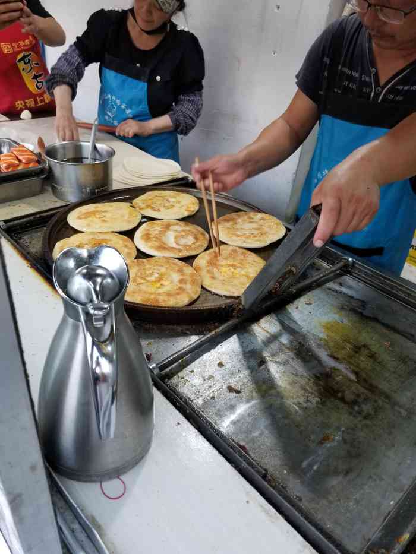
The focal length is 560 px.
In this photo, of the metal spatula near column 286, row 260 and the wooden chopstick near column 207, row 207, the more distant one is the wooden chopstick.
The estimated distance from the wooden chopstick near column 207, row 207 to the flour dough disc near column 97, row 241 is 1 ft.
